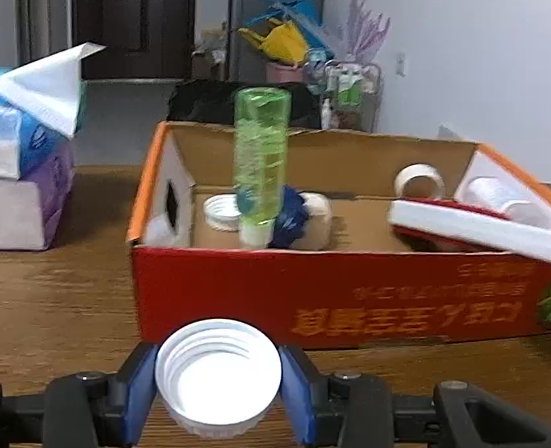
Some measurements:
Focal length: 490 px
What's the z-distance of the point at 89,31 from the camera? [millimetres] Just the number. 4063
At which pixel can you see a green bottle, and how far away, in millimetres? 261,164, 304 millimeters
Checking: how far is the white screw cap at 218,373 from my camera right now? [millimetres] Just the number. 133
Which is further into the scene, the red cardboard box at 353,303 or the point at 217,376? red cardboard box at 353,303
